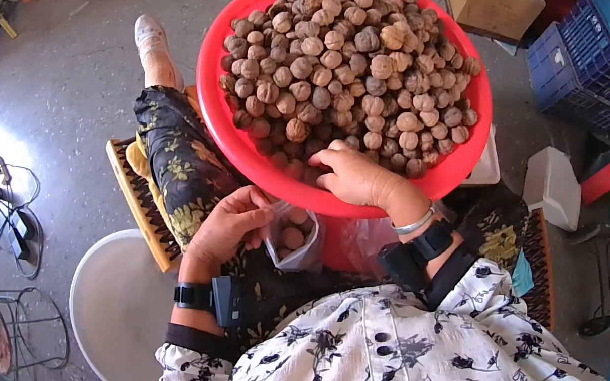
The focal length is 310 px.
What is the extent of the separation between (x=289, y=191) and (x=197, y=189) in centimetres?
15.0

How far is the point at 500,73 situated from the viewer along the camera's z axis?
1.09m

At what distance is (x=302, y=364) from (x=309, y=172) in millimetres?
320

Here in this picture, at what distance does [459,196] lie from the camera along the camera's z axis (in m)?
0.73

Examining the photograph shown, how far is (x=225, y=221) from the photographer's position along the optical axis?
1.331 feet

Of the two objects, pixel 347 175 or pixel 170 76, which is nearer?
pixel 347 175

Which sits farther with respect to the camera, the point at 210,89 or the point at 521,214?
the point at 521,214

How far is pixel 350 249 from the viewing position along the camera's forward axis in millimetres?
563

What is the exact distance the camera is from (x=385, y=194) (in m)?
0.37

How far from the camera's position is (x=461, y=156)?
18.27 inches

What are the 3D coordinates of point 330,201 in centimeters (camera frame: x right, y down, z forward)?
(3.5, 1.5, 42.2)

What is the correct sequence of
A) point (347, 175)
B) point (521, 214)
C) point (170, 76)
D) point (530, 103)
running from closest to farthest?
point (347, 175) → point (521, 214) → point (170, 76) → point (530, 103)

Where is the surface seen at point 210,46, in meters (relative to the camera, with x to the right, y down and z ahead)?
(-0.163, -0.244, 0.471)

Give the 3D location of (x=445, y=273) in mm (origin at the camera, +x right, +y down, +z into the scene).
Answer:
(173, 106, 348)

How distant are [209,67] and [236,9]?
0.14 m

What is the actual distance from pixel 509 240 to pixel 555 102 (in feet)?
2.83

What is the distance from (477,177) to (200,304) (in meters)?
0.62

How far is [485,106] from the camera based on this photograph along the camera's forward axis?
480mm

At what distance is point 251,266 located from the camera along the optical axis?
461 millimetres

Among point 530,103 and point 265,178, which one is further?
point 530,103

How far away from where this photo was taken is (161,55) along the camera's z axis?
65.2cm

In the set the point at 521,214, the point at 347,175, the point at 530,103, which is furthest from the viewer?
the point at 530,103

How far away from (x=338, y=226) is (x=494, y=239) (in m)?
0.31
